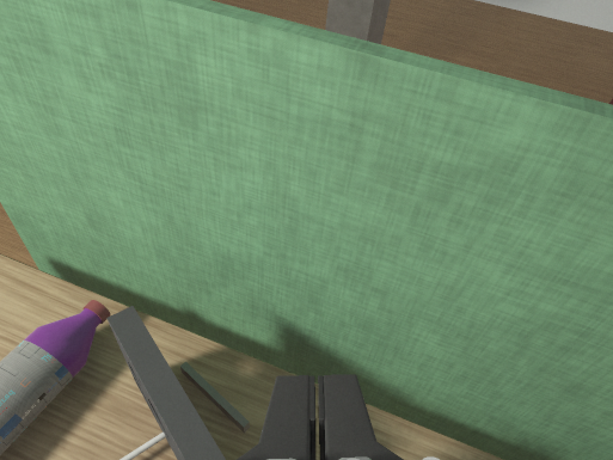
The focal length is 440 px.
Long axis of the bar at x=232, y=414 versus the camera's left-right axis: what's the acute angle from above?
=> 41°
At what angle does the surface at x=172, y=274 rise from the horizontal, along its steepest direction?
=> 90°
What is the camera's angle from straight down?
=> 45°
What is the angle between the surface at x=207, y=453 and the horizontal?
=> 0°
